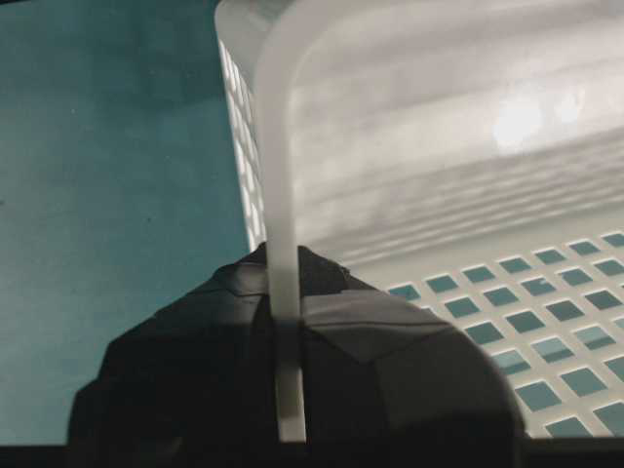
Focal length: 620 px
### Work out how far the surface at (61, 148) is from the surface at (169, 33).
around 5.1 cm

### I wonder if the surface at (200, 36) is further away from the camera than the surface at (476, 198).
no

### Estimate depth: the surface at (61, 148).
around 20.2 cm

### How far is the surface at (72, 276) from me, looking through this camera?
around 22.1 cm

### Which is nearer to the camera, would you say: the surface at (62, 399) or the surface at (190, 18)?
the surface at (190, 18)

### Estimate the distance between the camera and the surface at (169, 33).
around 19.7 cm

